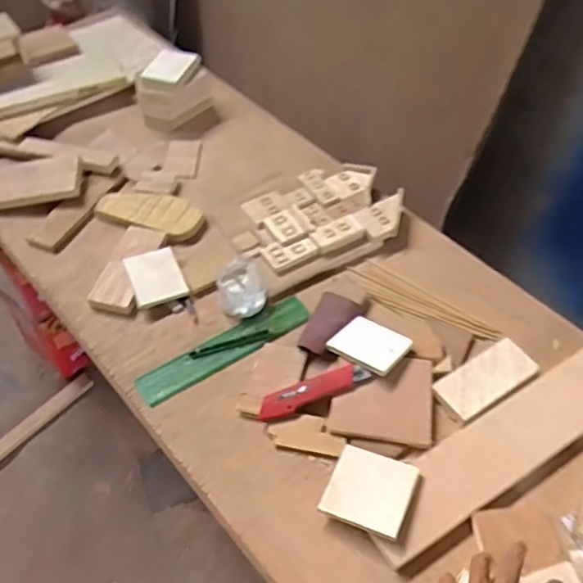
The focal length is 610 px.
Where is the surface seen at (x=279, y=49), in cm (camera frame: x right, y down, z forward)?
(-2.8, -57.9, 145.2)

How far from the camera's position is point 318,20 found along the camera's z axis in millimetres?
1345

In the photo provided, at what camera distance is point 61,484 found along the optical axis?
1.50 meters

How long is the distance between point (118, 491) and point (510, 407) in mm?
1077

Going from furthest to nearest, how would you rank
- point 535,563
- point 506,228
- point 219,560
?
point 219,560 → point 506,228 → point 535,563

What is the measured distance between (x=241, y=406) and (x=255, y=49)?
1.06m

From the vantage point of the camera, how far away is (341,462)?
27.68 inches

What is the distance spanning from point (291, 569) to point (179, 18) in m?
1.74

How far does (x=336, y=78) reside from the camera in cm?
134.7

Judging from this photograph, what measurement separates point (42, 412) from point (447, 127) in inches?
47.24

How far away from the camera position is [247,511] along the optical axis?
69.8cm

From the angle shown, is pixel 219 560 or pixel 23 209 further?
pixel 219 560

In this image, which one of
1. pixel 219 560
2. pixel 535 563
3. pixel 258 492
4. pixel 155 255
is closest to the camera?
pixel 535 563

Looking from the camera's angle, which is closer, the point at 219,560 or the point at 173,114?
the point at 173,114

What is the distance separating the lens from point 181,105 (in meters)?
1.09

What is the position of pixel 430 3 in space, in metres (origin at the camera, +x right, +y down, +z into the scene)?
(0.258, -0.536, 1.130)

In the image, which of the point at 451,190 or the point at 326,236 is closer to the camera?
the point at 326,236

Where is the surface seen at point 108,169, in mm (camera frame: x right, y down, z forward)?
(-305, -204, 1013)

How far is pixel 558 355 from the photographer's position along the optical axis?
0.80 meters

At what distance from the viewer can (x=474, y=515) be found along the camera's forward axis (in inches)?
26.41

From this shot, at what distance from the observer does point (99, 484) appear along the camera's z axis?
1.50 m

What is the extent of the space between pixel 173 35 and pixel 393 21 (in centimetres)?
96.4

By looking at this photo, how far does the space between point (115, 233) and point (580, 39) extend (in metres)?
0.80
